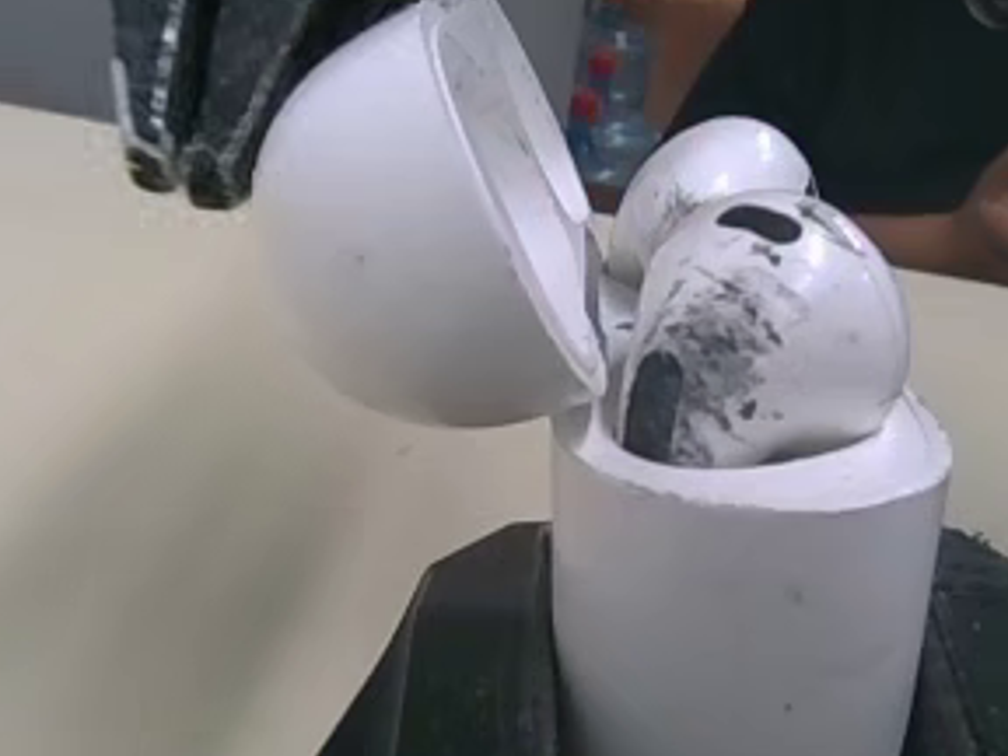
If someone pokes the right side of the seated earbud seen at (771,327) from the camera's perspective, does it slide farther or closer with respect to the lid? Closer.
Between the lid and the seated earbud seen at (771,327), which would min() with key set to pixel x return, the lid or the seated earbud seen at (771,327)? The lid.
